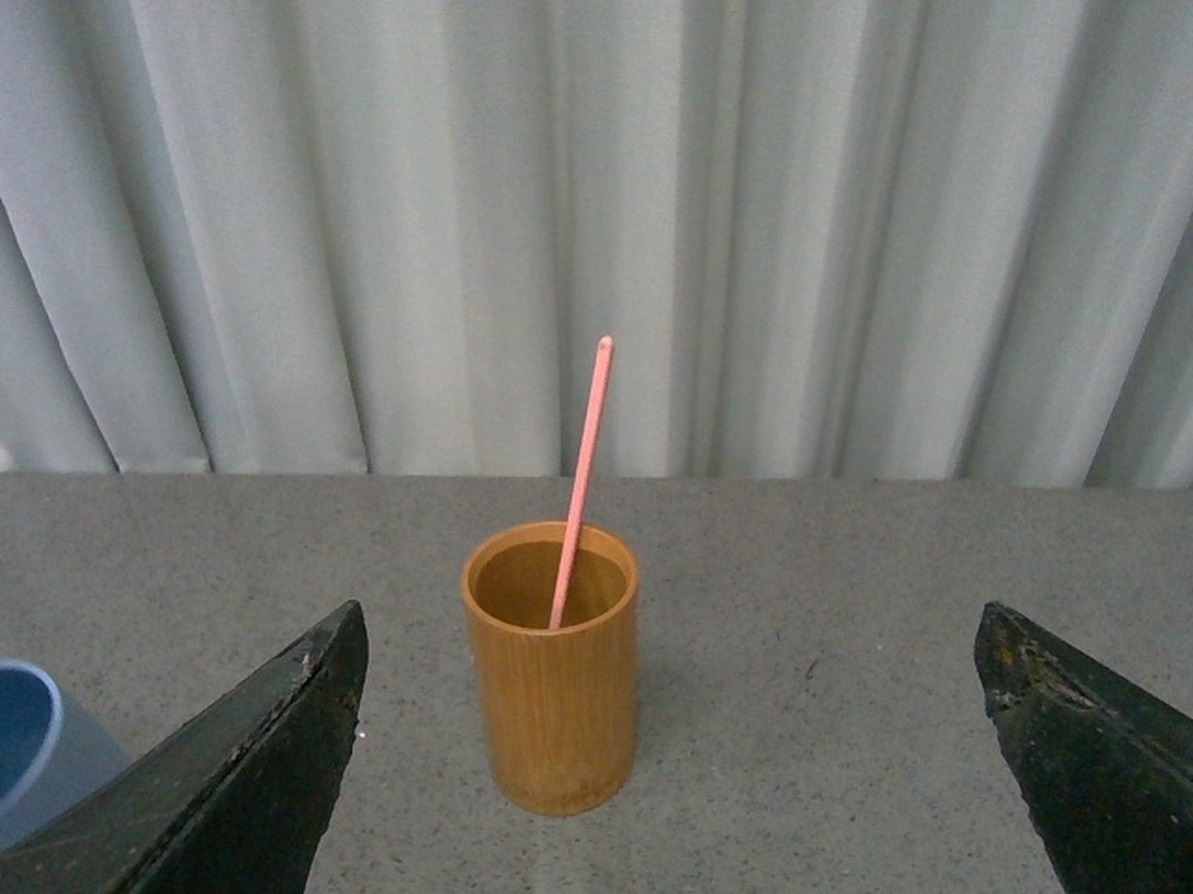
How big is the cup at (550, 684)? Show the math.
Physical size ≈ 14.7 cm
Edge pixels: (550, 522), (550, 814)
Apparent size = 814 − 522 = 292 px
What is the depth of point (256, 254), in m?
0.55
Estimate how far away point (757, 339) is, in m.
0.63
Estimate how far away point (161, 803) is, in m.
0.06
